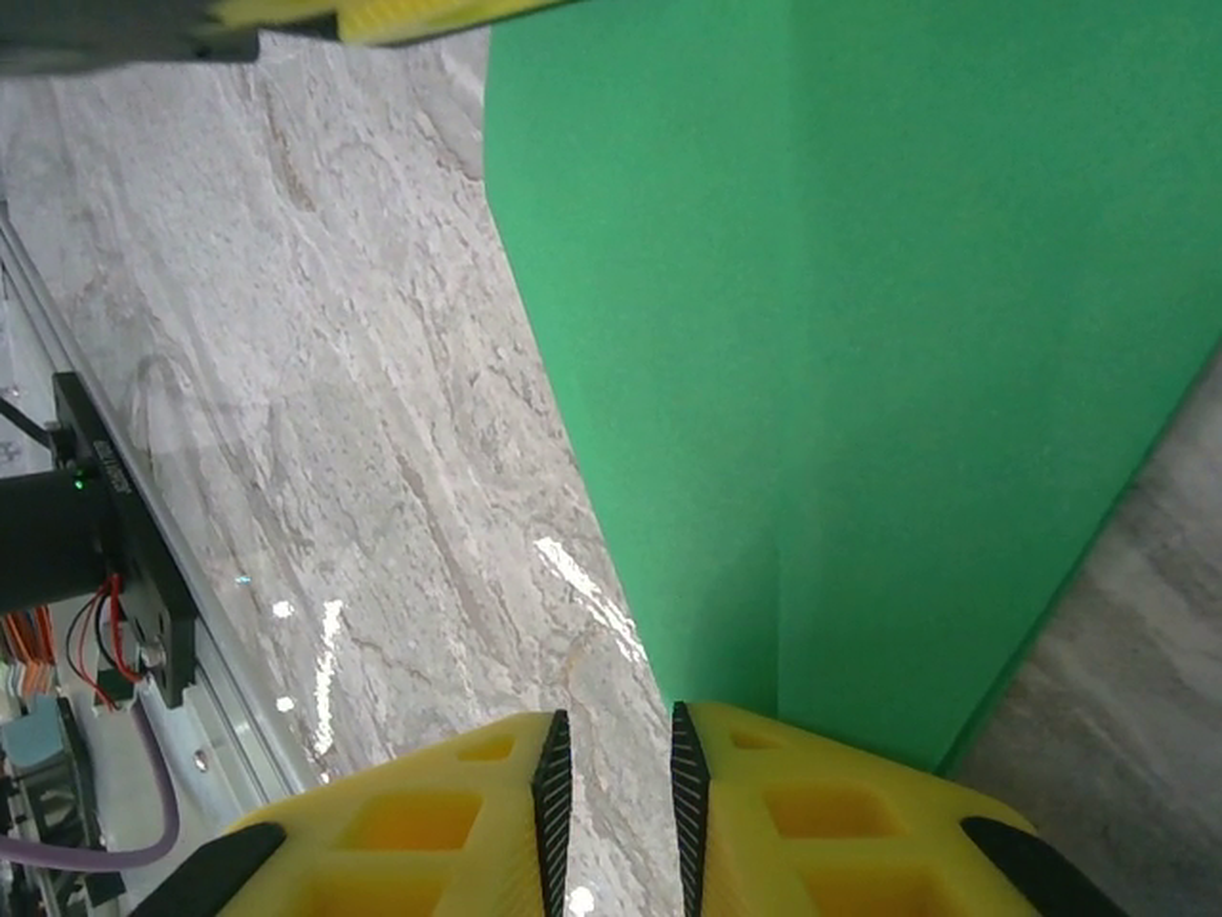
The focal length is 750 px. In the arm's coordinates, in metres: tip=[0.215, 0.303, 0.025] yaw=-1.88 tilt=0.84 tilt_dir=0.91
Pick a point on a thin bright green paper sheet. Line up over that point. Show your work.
Thin bright green paper sheet: at (867, 266)
Spot straight below the gripper: (690, 704)
Gap right in the image ≈ 0.025 m
Gap up in the image ≈ 0.057 m
Image right, in the arm's axes = (cos(yaw), sin(yaw)) = (cos(-1.88), sin(-1.88)) = (-0.304, -0.953)
Image up, in the arm's axes = (-sin(yaw), cos(yaw)) = (0.953, -0.304)
Move = gap right × image right + gap up × image up = 0.025 × (-0.304, -0.953) + 0.057 × (0.953, -0.304) = (0.047, -0.041) m
Target = tip + move = (0.215, 0.303) + (0.047, -0.041) = (0.262, 0.262) m
Distance to move = √(0.047² + (-0.041)²) = 0.062 m
Lined up before moving (within 0.02 m)? 0.062 ≥ 0.02, so no
